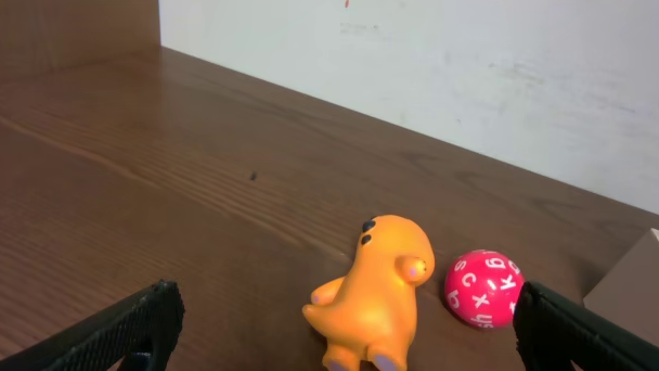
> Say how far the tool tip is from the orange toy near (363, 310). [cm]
13.7
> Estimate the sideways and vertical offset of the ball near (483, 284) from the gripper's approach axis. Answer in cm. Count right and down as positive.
(11.3, 12.9)
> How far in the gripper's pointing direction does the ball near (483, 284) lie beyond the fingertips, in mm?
144
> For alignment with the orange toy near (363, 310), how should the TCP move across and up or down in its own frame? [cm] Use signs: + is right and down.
(1.3, 10.1)
